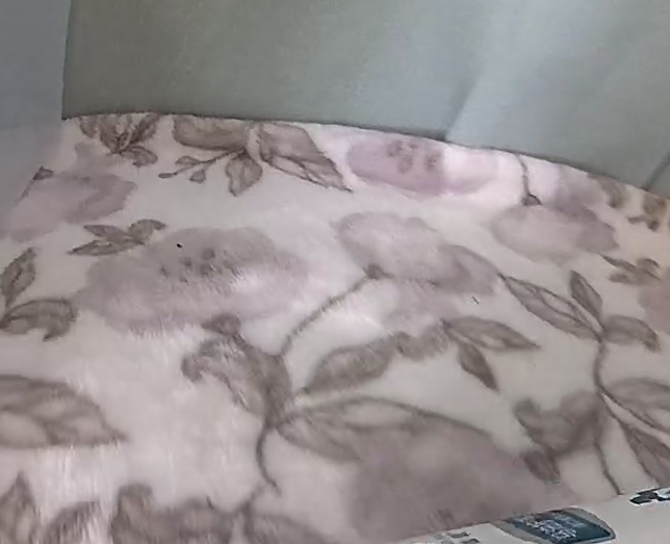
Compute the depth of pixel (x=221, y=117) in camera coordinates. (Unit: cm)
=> 28.3 centimetres.
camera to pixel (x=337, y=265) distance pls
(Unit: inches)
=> 9.1 inches.
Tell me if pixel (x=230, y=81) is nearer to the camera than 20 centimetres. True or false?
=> False.
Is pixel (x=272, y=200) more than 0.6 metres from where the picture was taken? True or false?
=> False.
